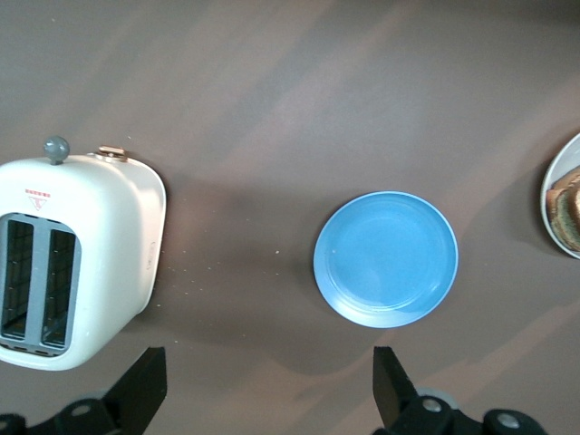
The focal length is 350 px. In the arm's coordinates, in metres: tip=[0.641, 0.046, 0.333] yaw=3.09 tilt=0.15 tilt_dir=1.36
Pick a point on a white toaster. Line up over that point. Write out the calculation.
White toaster: pixel (76, 257)
Going straight down, the gripper lands at: (291, 208)
Gap right in the image ≈ -0.209 m
Gap up in the image ≈ -0.014 m
Image right, in the arm's axes = (cos(yaw), sin(yaw)) = (cos(3.09), sin(3.09)) = (-0.999, 0.052)
Image up, in the arm's axes = (-sin(yaw), cos(yaw)) = (-0.052, -0.999)
Move = gap right · image right + gap up · image up = -0.209 · (-0.999, 0.052) + (-0.014) · (-0.052, -0.999) = (0.210, 0.003) m
Goal = tip + move = (0.641, 0.046) + (0.210, 0.003) = (0.851, 0.049) m
Length of the move = √(0.210² + 0.003²) = 0.210 m
Already lined up (within 0.02 m)? 0.210 ≥ 0.02, so no
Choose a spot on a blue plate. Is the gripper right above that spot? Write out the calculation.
Blue plate: pixel (385, 259)
Going straight down, the gripper lands at: (291, 208)
Gap right in the image ≈ 0.135 m
Gap up in the image ≈ -0.076 m
Image right, in the arm's axes = (cos(yaw), sin(yaw)) = (cos(3.09), sin(3.09)) = (-0.999, 0.052)
Image up, in the arm's axes = (-sin(yaw), cos(yaw)) = (-0.052, -0.999)
Move = gap right · image right + gap up · image up = 0.135 · (-0.999, 0.052) + (-0.076) · (-0.052, -0.999) = (-0.131, 0.083) m
Goal = tip + move = (0.641, 0.046) + (-0.131, 0.083) = (0.510, 0.129) m
Length of the move = √((-0.131)² + 0.083²) = 0.155 m
Lined up (within 0.02 m)? 0.155 ≥ 0.02, so no
